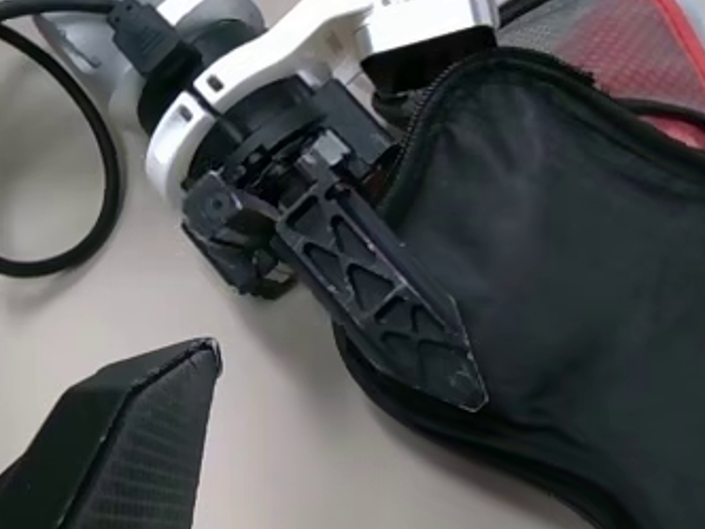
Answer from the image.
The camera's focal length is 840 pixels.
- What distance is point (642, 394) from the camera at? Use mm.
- 283 millimeters.
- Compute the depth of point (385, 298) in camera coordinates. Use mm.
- 224 millimeters.
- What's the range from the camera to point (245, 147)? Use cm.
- 23.9 centimeters.
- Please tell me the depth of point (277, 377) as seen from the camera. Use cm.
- 27.8 centimeters.
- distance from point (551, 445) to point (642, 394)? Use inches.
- 1.6 inches.
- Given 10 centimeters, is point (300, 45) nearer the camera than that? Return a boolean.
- False
